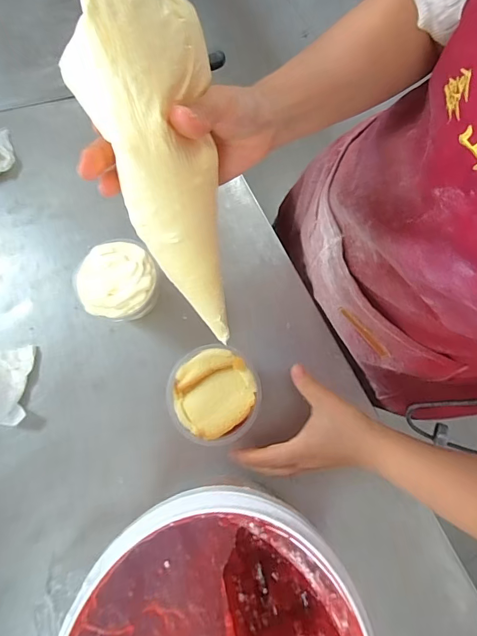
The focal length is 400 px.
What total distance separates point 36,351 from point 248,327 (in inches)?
10.29

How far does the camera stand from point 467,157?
0.225m

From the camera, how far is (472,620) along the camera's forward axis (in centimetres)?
49.5

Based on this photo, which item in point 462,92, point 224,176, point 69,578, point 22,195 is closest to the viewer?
point 462,92

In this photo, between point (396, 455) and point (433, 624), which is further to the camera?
point (433, 624)

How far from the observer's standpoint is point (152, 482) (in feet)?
1.611

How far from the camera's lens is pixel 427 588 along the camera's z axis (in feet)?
1.618

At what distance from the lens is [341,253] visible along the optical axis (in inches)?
15.29

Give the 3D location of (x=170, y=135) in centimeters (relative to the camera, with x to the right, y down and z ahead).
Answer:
(-3.7, -10.2, 19.8)

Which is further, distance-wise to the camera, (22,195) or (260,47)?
(260,47)

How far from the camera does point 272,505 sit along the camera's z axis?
13.03 inches

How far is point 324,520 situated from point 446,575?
5.65 inches

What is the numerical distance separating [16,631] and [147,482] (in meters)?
0.172

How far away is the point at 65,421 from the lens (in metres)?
0.501

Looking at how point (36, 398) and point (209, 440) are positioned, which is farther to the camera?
point (36, 398)

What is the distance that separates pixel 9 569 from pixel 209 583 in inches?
11.19

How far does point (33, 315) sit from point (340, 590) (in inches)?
16.89

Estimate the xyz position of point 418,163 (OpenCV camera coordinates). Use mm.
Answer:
(143, -126, 287)

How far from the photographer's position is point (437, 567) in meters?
0.496

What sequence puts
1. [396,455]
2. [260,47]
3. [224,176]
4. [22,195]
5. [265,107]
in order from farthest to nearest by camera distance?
[260,47], [22,195], [396,455], [224,176], [265,107]

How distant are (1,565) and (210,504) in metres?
0.298

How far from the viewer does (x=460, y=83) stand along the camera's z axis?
0.210 metres

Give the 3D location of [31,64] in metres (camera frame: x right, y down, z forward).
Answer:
(-0.359, -0.442, 0.604)
